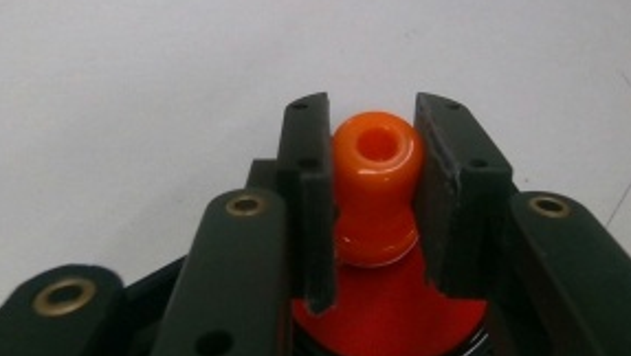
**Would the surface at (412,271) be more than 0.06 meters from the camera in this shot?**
Yep.

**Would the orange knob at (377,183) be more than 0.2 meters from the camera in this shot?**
Nope.

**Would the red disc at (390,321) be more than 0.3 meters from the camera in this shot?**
Nope.

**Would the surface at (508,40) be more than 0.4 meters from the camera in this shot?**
Nope.

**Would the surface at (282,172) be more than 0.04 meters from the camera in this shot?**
Yep.

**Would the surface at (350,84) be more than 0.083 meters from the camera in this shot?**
Yep.

